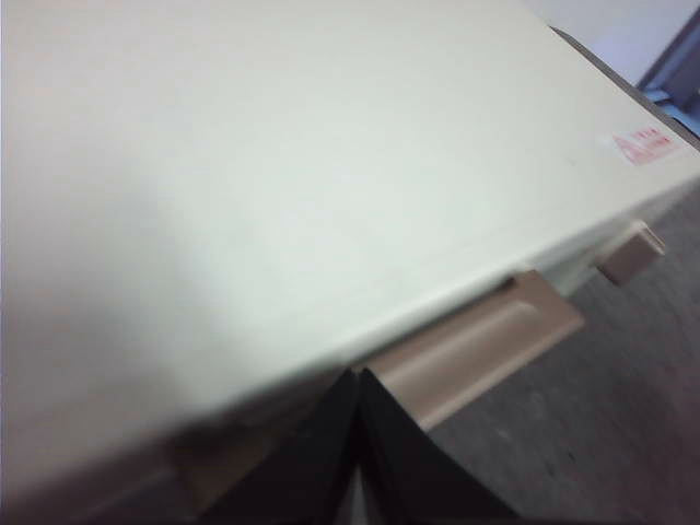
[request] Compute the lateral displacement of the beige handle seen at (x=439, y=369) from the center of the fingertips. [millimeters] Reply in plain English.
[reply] The left/right displacement of the beige handle seen at (x=439, y=369) relative to the tool tip is 22 millimeters right.
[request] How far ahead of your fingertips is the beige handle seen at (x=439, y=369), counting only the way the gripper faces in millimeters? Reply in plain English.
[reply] Only counting the approach direction, the beige handle seen at (x=439, y=369) is forward of the fingertip plane by 17 millimeters.
